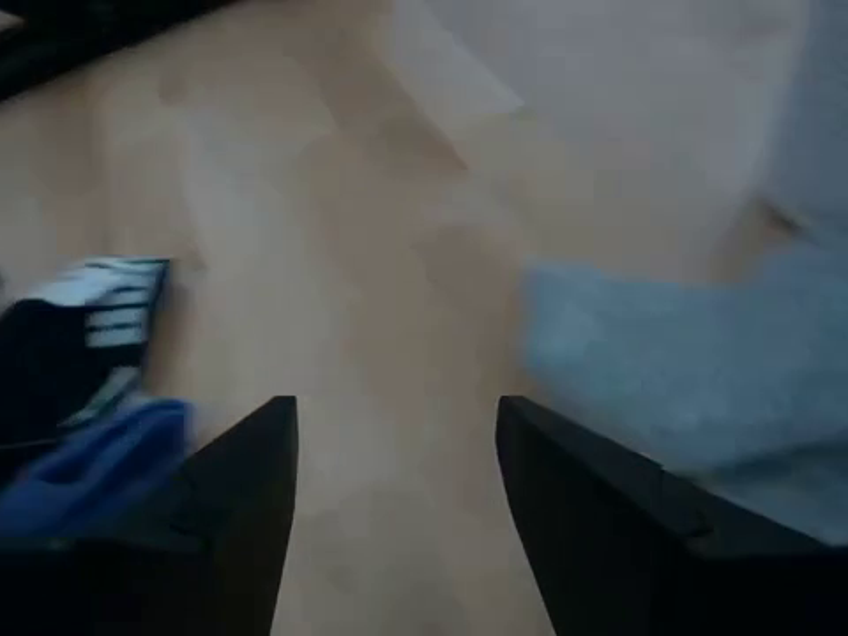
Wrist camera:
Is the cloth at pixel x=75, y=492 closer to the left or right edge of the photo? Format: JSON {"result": "left"}
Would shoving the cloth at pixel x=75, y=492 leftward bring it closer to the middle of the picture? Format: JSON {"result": "no"}
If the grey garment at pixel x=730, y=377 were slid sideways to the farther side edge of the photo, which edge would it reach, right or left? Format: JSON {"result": "left"}
